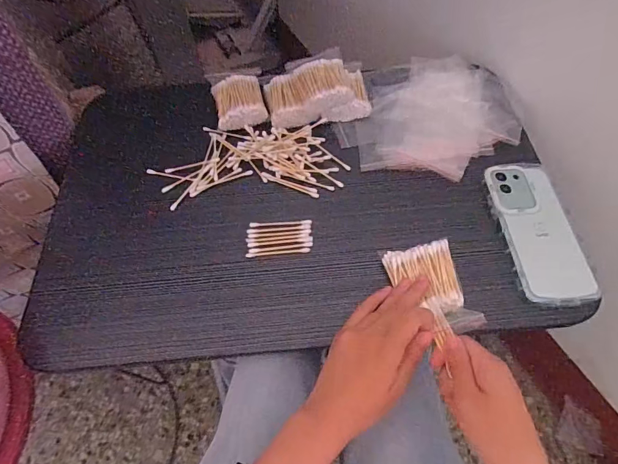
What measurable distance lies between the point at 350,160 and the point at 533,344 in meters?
0.61

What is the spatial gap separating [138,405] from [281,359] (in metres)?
0.57

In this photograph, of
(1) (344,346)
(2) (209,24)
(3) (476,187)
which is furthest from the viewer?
(2) (209,24)

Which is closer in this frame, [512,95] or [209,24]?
[512,95]

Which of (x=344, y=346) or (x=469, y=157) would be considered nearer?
(x=344, y=346)

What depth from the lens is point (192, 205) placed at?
1.467 feet

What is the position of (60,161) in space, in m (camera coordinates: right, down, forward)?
(-0.331, -0.094, 0.506)

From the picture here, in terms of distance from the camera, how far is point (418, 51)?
2.891 feet

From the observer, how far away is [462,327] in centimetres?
34.0

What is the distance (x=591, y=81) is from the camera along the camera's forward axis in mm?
451

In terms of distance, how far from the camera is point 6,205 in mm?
519

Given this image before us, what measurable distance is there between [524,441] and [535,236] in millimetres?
217

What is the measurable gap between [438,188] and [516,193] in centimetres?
8.5

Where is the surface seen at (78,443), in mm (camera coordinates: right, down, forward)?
(-467, 429, 771)

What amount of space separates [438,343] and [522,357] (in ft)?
1.94

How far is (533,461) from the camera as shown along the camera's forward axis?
263mm

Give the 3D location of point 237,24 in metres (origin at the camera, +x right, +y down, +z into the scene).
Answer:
(-0.255, -0.736, 1.350)

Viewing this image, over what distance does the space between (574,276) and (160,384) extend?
777mm

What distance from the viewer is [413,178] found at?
0.45 m

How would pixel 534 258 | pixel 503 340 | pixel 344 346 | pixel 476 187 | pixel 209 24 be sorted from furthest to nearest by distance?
pixel 209 24 → pixel 503 340 → pixel 476 187 → pixel 534 258 → pixel 344 346

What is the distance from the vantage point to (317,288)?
1.320 ft

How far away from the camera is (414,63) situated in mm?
523

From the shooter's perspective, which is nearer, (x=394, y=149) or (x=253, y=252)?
(x=253, y=252)
